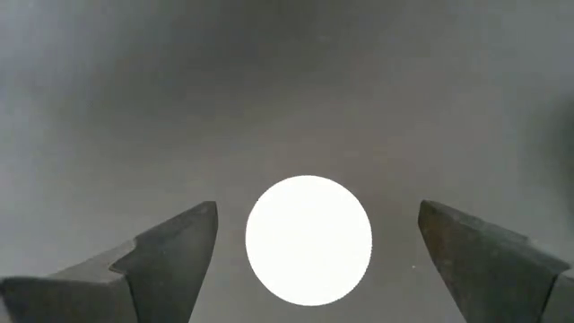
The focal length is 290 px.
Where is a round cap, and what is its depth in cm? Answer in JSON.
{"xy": [308, 240], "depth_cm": 10.2}
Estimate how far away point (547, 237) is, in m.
0.150
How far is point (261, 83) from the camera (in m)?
0.187
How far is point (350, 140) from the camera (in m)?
0.173
